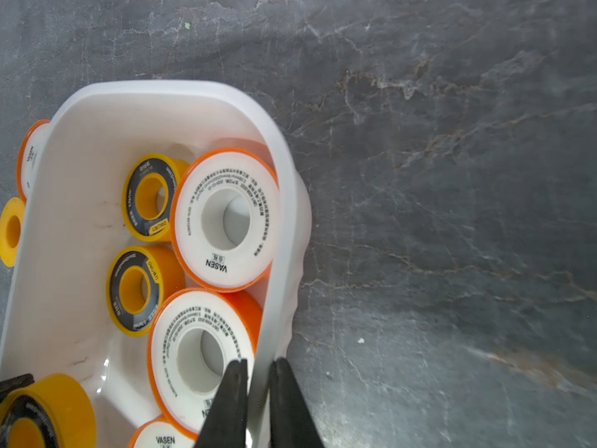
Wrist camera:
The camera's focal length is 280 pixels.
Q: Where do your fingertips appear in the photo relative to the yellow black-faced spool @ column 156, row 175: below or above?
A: below
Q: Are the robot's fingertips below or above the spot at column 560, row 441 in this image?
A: above
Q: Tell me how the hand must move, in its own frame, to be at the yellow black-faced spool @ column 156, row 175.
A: left: 6.7 centimetres, up: 2.7 centimetres, forward: 10.9 centimetres
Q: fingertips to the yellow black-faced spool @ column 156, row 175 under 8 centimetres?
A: no
